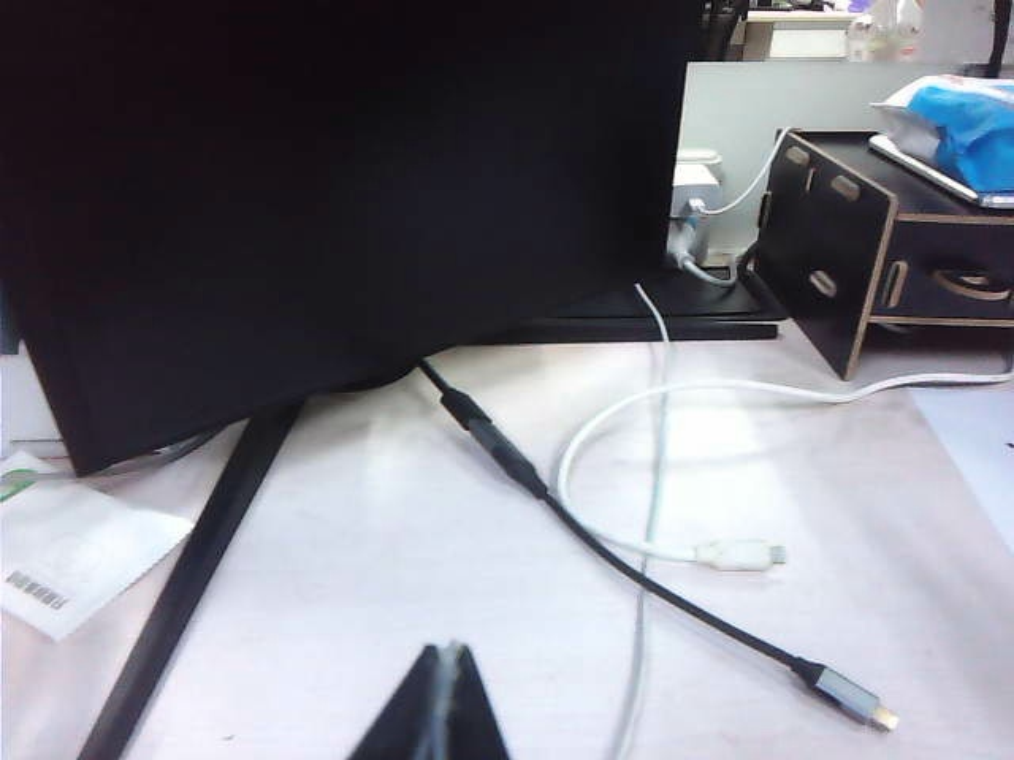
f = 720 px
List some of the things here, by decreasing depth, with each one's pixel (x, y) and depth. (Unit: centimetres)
white power adapter: [697, 182], 55.9 cm
black wooden desk organizer: [851, 239], 45.2 cm
blue wipes package: [973, 121], 41.3 cm
white paper packet: [68, 548], 32.4 cm
black monitor: [214, 212], 29.0 cm

